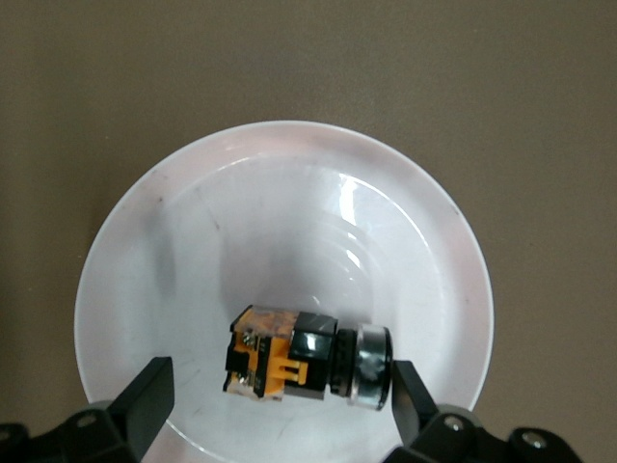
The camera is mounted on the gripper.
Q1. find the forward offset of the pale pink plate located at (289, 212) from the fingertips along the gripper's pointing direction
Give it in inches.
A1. About 0.7 inches, forward only.

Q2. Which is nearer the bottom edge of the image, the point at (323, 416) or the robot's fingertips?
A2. The point at (323, 416) is closer to the bottom edge than the robot's fingertips.

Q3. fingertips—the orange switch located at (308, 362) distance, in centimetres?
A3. Distance is 2.6 centimetres.

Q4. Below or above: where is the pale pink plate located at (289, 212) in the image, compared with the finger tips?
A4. The pale pink plate located at (289, 212) appears above the finger tips in the image.

